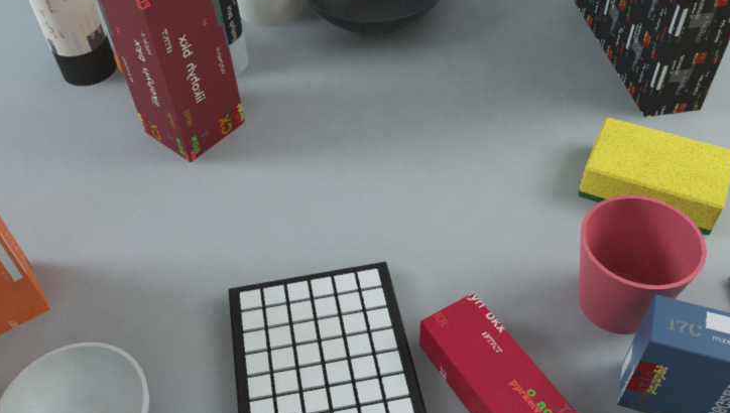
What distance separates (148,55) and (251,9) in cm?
24.1

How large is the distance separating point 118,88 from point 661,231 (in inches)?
21.89

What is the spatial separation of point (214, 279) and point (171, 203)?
10.0 cm

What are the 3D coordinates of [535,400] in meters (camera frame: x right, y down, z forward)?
(0.113, 0.128, 0.478)

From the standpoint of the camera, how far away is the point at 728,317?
455 mm

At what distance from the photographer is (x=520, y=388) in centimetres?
48.4

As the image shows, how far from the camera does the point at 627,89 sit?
0.733 metres

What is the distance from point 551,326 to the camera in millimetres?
556

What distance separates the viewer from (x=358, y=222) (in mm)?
632

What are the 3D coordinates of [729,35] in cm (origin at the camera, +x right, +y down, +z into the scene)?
(32.1, -15.1, 64.4)

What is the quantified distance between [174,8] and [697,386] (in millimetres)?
474

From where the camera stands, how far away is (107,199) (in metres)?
0.660

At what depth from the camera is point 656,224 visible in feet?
1.778

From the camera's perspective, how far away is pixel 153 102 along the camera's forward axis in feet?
2.155
